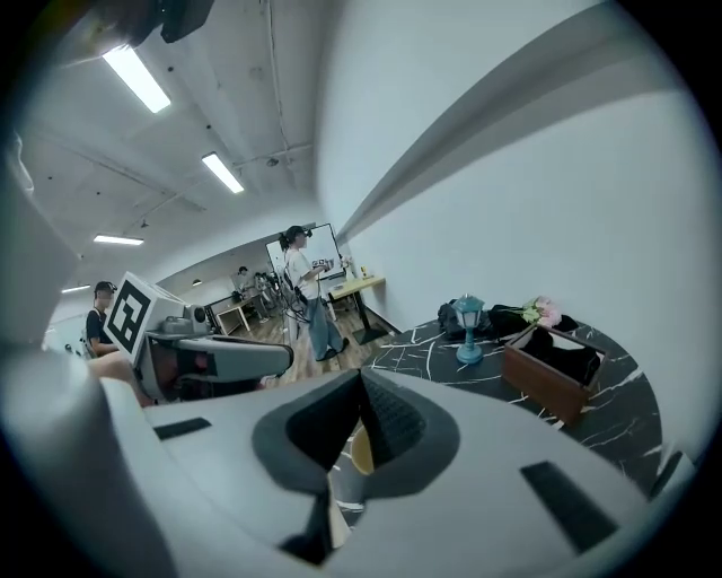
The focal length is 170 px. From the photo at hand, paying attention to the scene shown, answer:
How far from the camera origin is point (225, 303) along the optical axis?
3.77 metres

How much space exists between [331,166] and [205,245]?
3.50 m

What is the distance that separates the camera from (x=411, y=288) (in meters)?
1.37

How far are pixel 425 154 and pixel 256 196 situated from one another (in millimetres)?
3986

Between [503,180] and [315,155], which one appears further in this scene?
[315,155]

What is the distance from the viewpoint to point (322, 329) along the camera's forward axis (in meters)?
1.80

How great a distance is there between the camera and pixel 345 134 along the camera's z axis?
115.5cm

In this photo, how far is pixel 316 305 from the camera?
5.721 feet

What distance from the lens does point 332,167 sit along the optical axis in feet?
5.92

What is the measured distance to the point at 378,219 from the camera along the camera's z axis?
1522mm

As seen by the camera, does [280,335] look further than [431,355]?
Yes

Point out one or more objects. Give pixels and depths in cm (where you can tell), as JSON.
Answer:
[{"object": "bowl", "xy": [359, 448]}, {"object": "wooden box", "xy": [552, 367]}, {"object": "blue lamp", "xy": [467, 329], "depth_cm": 39.9}]

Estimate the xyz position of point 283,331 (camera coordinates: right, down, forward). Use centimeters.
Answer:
(-153.2, 87.7, 319.7)

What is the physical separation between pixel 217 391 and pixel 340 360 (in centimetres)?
182.0

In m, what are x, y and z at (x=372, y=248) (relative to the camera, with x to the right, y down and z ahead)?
(0.146, -0.439, 1.884)

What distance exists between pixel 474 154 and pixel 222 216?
15.024 ft

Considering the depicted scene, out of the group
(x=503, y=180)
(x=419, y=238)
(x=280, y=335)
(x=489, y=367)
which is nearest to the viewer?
(x=489, y=367)

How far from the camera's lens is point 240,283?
386.1cm
